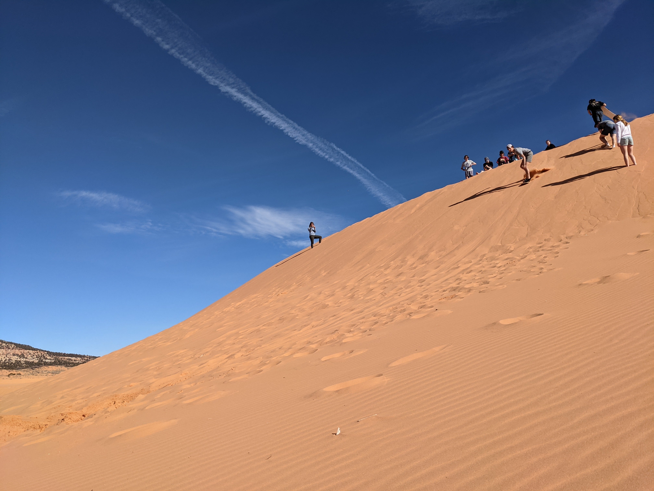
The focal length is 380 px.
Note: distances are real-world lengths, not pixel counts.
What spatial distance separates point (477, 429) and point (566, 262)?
17.3 ft

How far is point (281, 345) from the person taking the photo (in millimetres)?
6957

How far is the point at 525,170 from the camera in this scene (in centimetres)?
1200

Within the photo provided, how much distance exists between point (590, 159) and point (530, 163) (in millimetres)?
2030

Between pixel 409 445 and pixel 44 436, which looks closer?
pixel 409 445

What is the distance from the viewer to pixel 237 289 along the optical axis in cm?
1952

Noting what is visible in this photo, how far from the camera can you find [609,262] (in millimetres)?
5691

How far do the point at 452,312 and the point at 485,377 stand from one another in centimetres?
261

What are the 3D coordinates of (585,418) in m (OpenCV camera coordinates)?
(1.47, 0.98, 2.17)

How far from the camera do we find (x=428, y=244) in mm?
11438

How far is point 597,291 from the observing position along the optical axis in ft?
15.2

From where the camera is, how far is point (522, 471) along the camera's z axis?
6.22 feet

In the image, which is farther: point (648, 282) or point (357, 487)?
point (648, 282)

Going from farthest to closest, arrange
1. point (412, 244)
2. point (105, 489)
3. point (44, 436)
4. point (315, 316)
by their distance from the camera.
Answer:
point (412, 244), point (315, 316), point (44, 436), point (105, 489)

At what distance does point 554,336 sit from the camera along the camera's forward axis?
362 cm

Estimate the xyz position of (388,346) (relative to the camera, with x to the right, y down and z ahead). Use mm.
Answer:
(799, 1307, 4934)

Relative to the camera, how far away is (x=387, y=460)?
7.63 feet

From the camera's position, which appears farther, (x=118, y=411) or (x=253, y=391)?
(x=118, y=411)

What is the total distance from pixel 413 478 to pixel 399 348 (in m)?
2.67

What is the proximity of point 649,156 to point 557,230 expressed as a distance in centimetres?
403

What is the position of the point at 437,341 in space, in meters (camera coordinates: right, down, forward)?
(1.32, 1.14, 4.55)

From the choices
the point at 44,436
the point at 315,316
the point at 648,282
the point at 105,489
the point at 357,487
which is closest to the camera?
the point at 357,487

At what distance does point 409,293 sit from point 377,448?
18.5 ft
